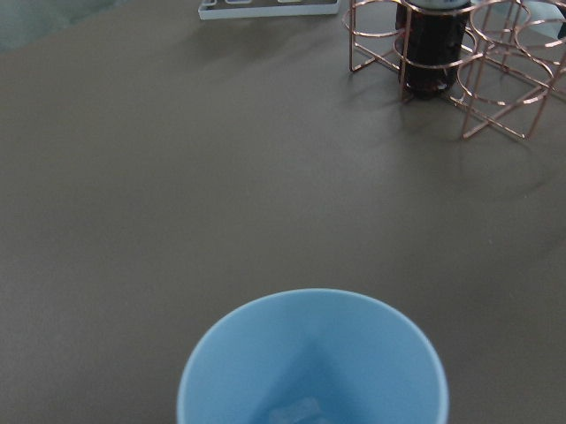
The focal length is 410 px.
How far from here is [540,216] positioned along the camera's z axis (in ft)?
1.204

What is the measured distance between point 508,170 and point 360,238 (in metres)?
0.167

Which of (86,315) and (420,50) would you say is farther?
(420,50)

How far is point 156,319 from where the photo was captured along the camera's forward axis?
0.364 metres

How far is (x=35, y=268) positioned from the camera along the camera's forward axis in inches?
16.63

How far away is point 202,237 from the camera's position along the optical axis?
1.362 ft

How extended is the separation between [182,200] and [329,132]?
0.190m

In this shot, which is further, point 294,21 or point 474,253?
point 294,21

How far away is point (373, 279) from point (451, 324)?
6.9cm

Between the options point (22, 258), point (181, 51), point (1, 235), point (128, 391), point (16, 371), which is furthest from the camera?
point (181, 51)

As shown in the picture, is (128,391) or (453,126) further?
(453,126)

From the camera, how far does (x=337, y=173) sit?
0.444 meters

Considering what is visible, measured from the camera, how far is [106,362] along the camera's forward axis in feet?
1.136

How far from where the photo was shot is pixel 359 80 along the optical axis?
0.548 metres

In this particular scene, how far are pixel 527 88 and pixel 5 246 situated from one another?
0.618m

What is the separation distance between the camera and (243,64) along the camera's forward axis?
24.32 inches

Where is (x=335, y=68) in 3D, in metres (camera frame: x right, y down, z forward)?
(0.073, -0.205, 0.577)

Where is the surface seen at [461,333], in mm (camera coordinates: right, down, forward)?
(135, 91, 312)

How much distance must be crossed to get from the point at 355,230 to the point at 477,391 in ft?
0.536

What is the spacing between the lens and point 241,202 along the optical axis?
438 millimetres

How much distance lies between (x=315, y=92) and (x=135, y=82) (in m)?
0.286

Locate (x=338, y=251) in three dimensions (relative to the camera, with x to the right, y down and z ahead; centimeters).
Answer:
(5.0, 3.4, 37.7)

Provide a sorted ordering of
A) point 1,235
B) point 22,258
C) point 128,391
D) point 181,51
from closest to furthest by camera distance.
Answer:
point 128,391 → point 22,258 → point 1,235 → point 181,51
